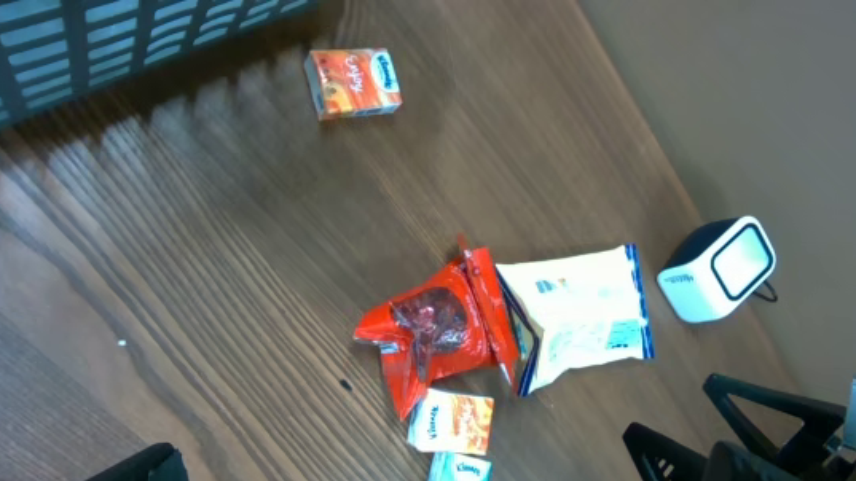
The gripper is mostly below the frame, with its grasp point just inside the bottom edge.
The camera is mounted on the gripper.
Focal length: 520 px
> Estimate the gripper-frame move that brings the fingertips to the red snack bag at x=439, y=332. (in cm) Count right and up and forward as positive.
[-0.5, -15.1, +30.2]
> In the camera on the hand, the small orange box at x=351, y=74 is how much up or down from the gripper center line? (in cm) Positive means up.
+4.3
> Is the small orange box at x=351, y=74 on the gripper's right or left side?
left
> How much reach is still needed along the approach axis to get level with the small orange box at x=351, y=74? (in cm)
39.9
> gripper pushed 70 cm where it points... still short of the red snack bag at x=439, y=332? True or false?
false
